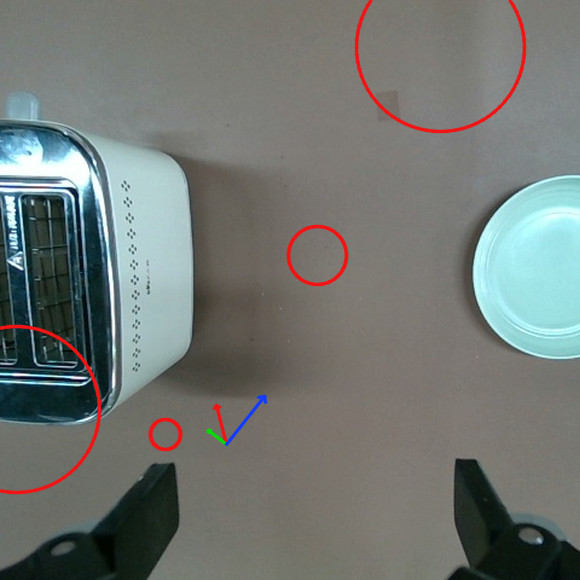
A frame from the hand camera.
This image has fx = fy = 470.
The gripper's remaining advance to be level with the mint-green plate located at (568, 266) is 0.358 m.
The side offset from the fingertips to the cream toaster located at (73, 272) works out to 0.209 m left.
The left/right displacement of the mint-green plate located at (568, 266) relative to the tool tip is 0.253 m right.
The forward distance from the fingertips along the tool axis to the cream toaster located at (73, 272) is 0.212 m.
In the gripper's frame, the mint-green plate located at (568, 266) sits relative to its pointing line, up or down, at 0.063 m up.
